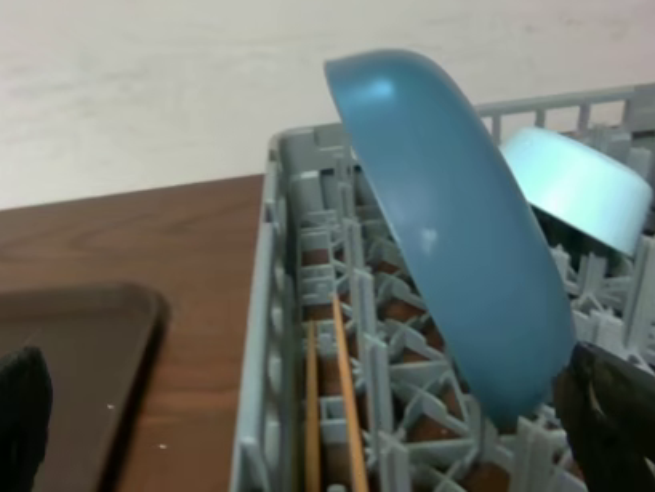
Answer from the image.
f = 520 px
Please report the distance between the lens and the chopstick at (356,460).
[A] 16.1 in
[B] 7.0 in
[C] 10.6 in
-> C
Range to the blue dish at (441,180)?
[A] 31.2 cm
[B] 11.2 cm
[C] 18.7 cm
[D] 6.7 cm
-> C
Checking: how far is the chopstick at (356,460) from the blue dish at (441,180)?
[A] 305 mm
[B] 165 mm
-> B
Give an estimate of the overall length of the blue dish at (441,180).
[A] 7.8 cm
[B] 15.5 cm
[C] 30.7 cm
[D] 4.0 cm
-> B
